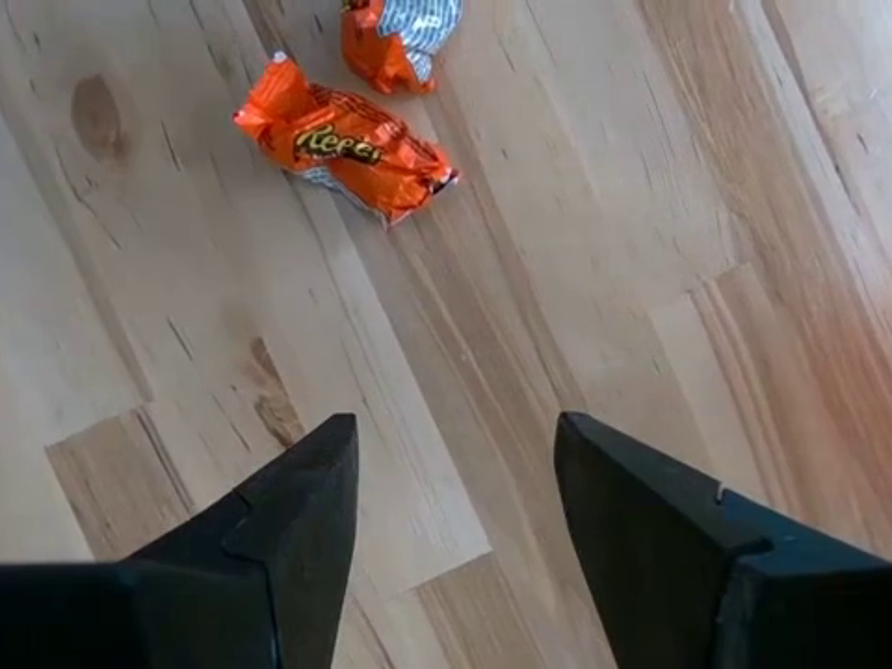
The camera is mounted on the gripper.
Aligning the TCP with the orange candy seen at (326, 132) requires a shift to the left.
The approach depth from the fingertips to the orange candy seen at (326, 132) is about 0.114 m.
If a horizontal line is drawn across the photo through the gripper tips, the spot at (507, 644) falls below it.
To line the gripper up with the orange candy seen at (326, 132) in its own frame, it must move 0.048 m up.
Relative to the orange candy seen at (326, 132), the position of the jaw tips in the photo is lower.
